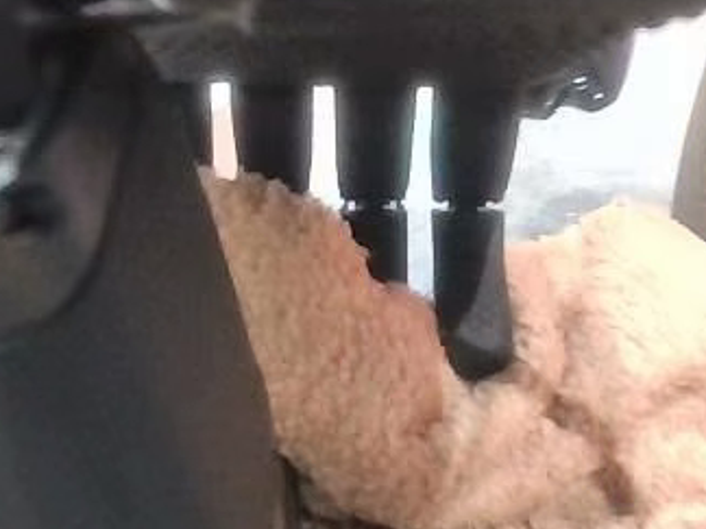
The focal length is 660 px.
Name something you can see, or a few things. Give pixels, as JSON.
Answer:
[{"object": "fluffy tan cloth", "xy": [648, 510]}]

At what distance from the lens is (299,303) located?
8.0cm

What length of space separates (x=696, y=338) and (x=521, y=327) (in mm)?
24

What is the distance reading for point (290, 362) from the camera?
79 millimetres

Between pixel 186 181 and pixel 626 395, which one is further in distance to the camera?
pixel 626 395

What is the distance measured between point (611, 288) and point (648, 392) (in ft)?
0.054

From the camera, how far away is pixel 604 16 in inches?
2.44

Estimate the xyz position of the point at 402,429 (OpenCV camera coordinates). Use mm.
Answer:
(6, 21, 85)

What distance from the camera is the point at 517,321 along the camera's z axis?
98 mm

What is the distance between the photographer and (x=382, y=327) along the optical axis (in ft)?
0.281

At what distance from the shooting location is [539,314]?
0.099 meters

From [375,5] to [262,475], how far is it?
1.91 inches

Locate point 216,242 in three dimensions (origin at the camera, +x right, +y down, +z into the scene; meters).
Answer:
(-0.013, -0.002, 0.064)

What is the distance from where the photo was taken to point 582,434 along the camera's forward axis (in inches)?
3.60

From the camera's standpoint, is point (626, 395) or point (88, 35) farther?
point (626, 395)

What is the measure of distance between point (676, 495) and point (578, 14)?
6.3 centimetres

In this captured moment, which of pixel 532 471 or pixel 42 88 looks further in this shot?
pixel 532 471

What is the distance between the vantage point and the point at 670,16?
0.208 ft
